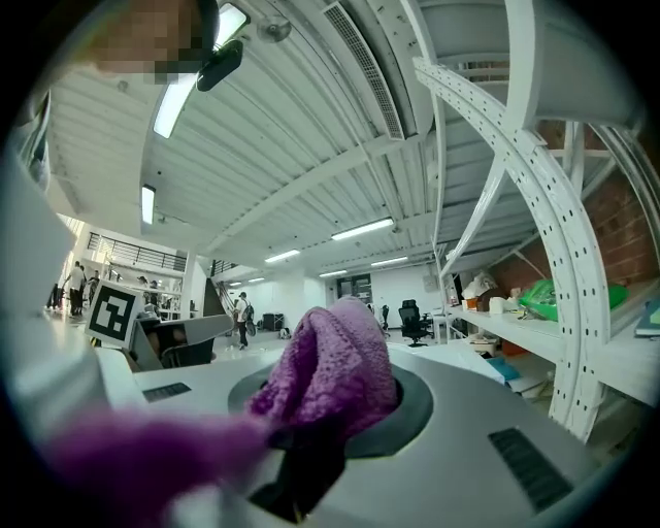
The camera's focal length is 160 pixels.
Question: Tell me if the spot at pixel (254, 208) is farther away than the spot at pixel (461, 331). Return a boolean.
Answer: True

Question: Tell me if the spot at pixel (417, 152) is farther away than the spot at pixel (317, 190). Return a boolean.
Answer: False

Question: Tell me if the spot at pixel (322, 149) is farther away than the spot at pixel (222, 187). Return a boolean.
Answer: False

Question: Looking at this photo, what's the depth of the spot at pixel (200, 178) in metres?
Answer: 1.70 m.

